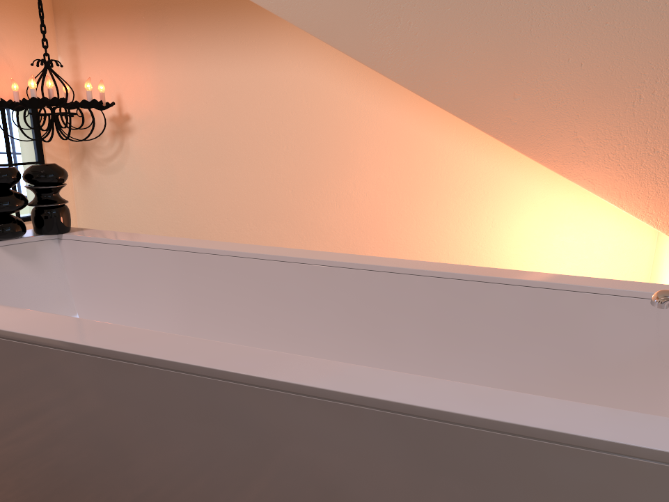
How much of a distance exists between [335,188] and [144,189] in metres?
1.20

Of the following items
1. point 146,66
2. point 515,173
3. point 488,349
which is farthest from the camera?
point 146,66

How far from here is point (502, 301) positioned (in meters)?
1.40

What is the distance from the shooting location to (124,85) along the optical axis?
11.5 feet

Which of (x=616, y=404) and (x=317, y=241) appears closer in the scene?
(x=616, y=404)

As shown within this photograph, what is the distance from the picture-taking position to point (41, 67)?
3526 millimetres

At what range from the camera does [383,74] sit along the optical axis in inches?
76.0

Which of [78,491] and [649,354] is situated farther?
[649,354]

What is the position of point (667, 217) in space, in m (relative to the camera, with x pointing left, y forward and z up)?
(-1.08, 2.02, 0.11)

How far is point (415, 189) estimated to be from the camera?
3.00 meters

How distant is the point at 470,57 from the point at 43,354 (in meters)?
1.38

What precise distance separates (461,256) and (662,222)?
106 centimetres

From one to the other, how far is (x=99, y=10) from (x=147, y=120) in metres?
0.65

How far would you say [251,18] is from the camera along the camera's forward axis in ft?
10.3

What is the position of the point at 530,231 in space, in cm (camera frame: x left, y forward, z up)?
(-90, 283, 9)

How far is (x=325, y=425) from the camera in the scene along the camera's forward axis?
83 cm

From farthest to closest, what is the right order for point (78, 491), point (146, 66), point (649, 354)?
point (146, 66) > point (649, 354) > point (78, 491)

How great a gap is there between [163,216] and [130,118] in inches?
22.5

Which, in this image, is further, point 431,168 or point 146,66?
point 146,66

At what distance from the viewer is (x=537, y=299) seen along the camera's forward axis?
137 centimetres

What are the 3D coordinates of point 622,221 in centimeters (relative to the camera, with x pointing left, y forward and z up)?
(-124, 268, 13)

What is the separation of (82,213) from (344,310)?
2.79 m

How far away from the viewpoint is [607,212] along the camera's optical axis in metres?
2.69
